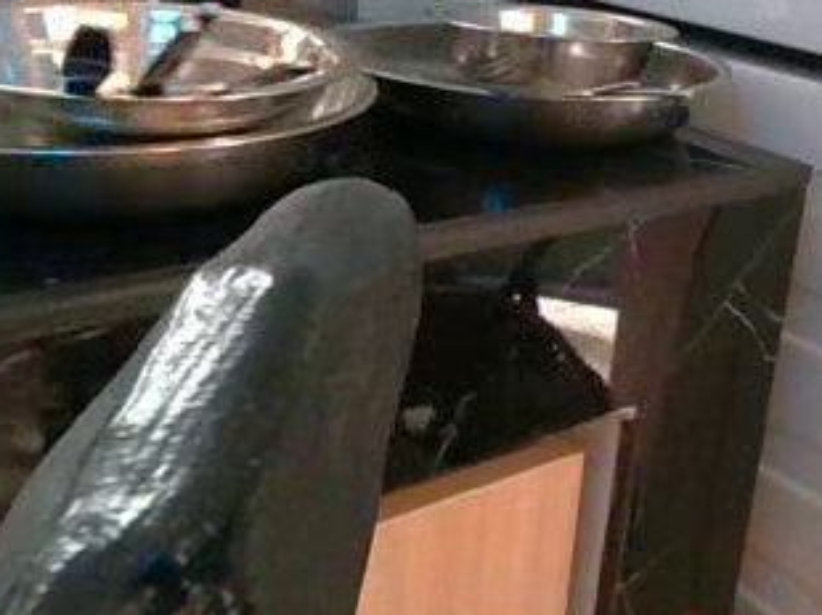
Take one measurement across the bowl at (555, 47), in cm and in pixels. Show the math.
True size ≈ 9.9 cm
Edge pixels: (453, 38), (648, 57)
Size in the image = √((648 − 453)² + (57 − 38)²) = 196 px
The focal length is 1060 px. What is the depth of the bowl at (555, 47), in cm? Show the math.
Distance = focal length × true size / size in the image = 1060 × 9.9 / 196 = 53.5 cm
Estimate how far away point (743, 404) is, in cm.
48.2
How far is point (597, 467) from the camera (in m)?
0.445
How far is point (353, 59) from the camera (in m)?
0.364
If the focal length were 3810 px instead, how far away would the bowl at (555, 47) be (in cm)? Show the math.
Distance = focal length × true size / size in the image = 3810 × 9.9 / 196 = 192.4 cm
